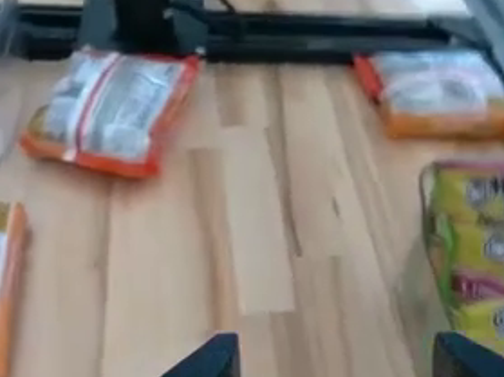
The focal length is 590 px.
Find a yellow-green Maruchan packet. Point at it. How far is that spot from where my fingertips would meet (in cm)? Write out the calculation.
Where the fingertips would meet: at (344, 355), depth ≈ 10.9 cm
Yellow-green Maruchan packet: at (495, 188), depth ≈ 38.3 cm
Ahead = object depth − fingertip depth = 38.3 − 10.9 = 27.4 cm
Right of the fingertips ≈ 12.6 cm
Down from the fingertips ≈ -6.3 cm
Total distance = √(ahead² + right² + down²) = √(27.4² + 12.6² + (-6.3)²) = 30.8 cm
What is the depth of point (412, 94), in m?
0.561
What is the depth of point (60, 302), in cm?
40.9
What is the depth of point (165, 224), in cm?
46.5
